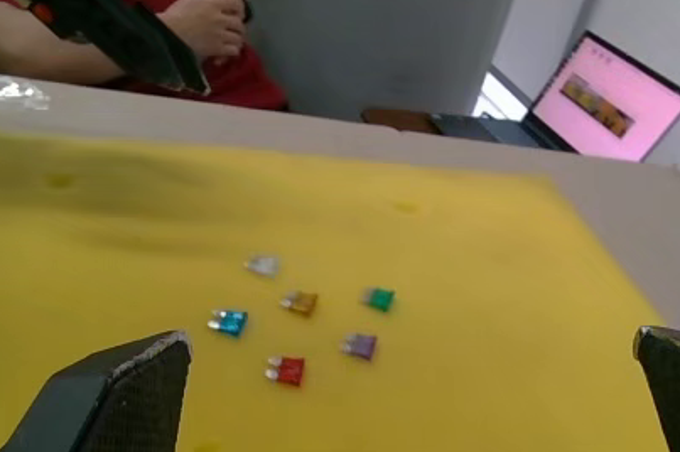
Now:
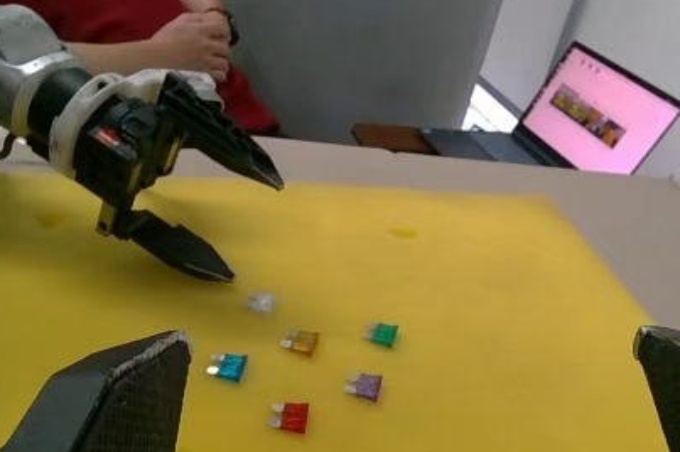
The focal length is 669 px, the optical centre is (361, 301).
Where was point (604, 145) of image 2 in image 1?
[613, 135]
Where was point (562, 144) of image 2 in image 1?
[571, 133]
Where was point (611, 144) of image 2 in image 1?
[619, 134]
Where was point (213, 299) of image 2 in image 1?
[215, 260]
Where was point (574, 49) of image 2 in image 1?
[586, 39]
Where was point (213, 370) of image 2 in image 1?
[214, 324]
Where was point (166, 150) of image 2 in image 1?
moved
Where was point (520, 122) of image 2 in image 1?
[530, 111]
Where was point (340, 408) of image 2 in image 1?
[335, 365]
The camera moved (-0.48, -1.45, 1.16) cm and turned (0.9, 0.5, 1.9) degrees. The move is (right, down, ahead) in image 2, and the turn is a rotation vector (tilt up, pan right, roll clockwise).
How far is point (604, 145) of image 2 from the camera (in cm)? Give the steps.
Same point in image 1: (613, 135)
Lens distortion: small
Corrected for the turn = (613, 135) rotated by (-0.9, -0.5, -1.9) degrees = (600, 139)
Disparity in y = 139 - 145 = -6 px, too small to triangulate
Estimated depth ≈ 128.2 cm
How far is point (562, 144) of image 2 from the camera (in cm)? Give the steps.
Same point in image 1: (571, 133)
Lens distortion: small
Corrected for the turn = (571, 133) rotated by (-0.9, -0.5, -1.9) degrees = (558, 138)
Disparity in y = 138 - 144 = -6 px, too small to triangulate
Estimated depth ≈ 136.8 cm
